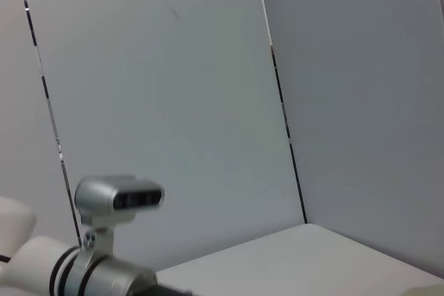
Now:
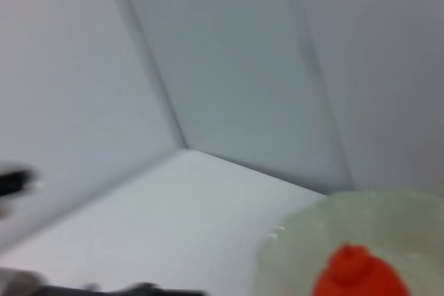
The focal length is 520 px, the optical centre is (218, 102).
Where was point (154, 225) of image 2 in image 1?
[270, 286]
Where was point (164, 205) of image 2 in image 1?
[281, 270]
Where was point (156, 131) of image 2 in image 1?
[281, 197]
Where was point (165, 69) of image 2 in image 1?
[299, 137]
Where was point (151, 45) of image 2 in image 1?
[289, 112]
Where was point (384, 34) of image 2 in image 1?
out of view
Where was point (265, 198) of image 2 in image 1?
[391, 280]
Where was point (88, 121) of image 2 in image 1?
[220, 174]
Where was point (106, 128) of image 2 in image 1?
[235, 184]
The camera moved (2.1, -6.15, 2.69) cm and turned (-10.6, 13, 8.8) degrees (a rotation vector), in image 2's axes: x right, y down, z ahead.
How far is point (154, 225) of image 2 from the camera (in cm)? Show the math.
In image 1: (270, 286)
Lens distortion: small
Corrected for the turn = (270, 286) rotated by (10.6, -13, -8.8) degrees = (171, 182)
Parallax in y = 182 − 225 = -43 px
Pixels from centre = 182 − 102 = 80 px
Depth = (focal length × move down − pixels from centre × move ahead) ÷ parallax = (520 × (-6.15) − 80 × 2.69) ÷ (-43) = (-3198 − 215.2) ÷ (-43) = -3413.2 ÷ (-43) = 79.4 cm
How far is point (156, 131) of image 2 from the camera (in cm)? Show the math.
In image 1: (281, 197)
Lens distortion: small
Corrected for the turn = (281, 197) rotated by (10.6, -13, -8.8) degrees = (169, 98)
Parallax in y = 98 − 131 = -33 px
Pixels from centre = 98 − 102 = -4 px
Depth = (focal length × move down − pixels from centre × move ahead) ÷ parallax = (520 × (-6.15) − (-4) × 2.69) ÷ (-33) = (-3198 − (-10.76)) ÷ (-33) = -3187.24 ÷ (-33) = 96.6 cm
